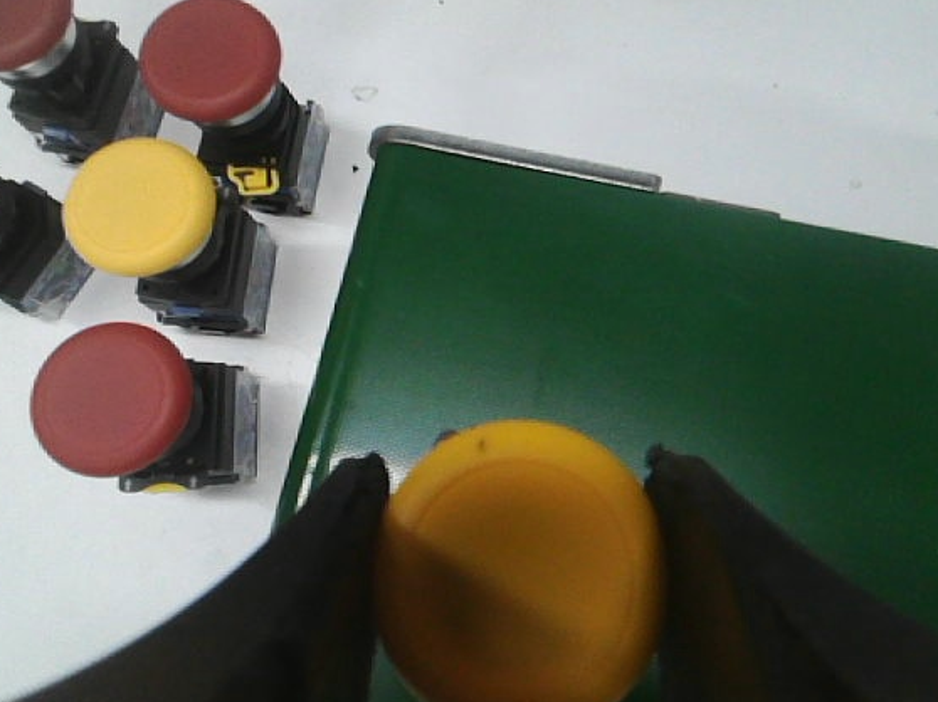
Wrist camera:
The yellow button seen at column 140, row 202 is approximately 3.7 centimeters in width.
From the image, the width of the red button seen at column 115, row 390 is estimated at 3.7 centimeters.
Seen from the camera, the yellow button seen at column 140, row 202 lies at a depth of 21.1 centimeters.
